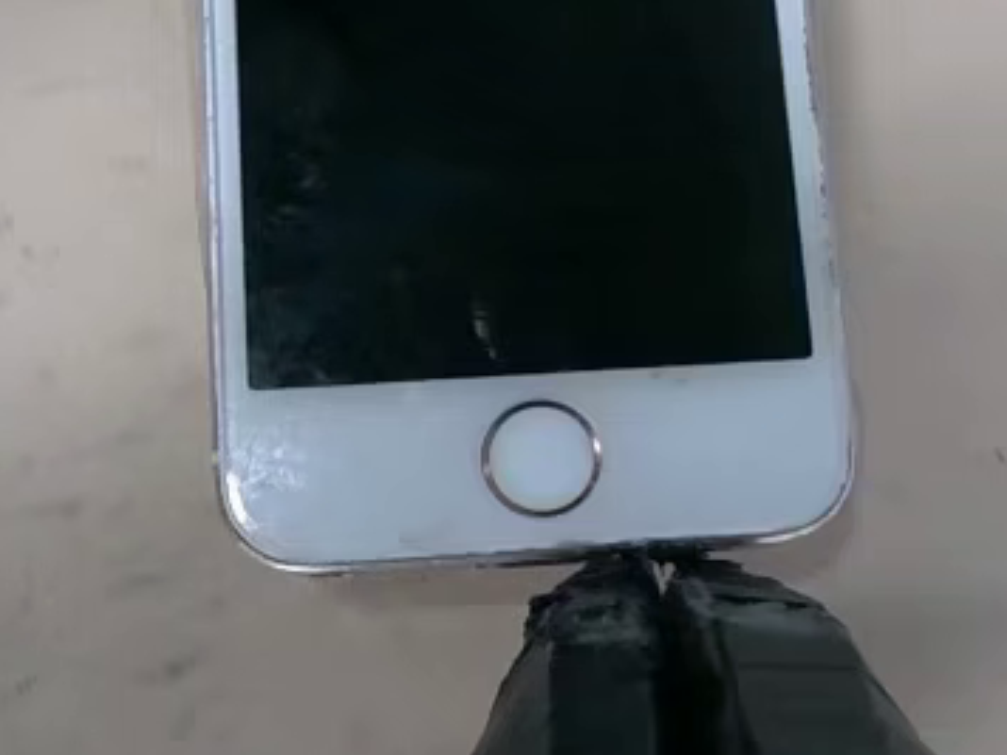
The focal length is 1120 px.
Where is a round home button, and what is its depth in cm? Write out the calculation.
Pixel: (544, 462)
Edges: (482, 458), (601, 458)
Apparent span = 601 − 482 = 119 px
Real span ≈ 1.0 cm
Distance = focal length × real span / apparent span = 1120 × 1.0 / 119 = 9.4 cm
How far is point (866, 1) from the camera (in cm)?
11.2
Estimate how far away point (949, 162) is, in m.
0.112
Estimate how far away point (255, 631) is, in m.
0.107
